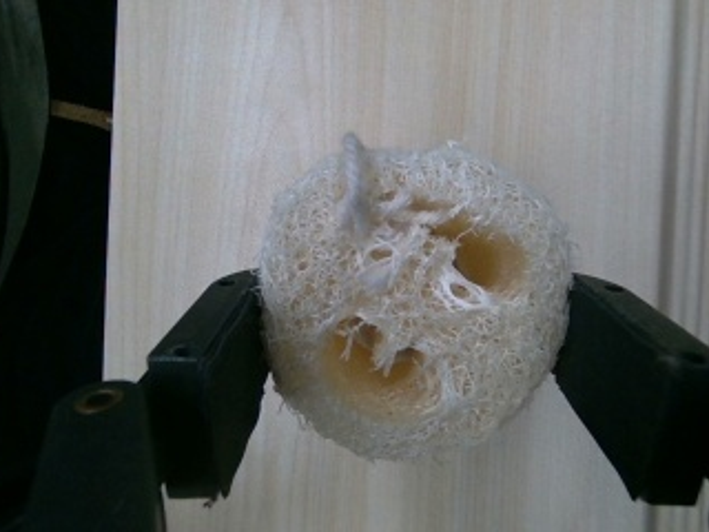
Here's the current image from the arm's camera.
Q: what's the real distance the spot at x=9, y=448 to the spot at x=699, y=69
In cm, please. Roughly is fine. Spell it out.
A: thirty-nine centimetres
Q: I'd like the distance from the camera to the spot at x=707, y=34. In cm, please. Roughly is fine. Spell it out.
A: sixteen centimetres
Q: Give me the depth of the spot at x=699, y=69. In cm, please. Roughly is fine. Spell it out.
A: seventeen centimetres
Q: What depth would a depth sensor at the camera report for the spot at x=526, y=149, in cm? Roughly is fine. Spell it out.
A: seventeen centimetres
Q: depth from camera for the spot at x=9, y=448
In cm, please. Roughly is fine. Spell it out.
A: twenty-nine centimetres
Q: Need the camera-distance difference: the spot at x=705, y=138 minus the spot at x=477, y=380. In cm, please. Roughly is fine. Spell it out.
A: nine centimetres
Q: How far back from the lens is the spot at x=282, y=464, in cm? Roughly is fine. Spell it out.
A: eighteen centimetres
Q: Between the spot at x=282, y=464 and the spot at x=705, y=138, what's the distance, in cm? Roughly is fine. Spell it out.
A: nineteen centimetres
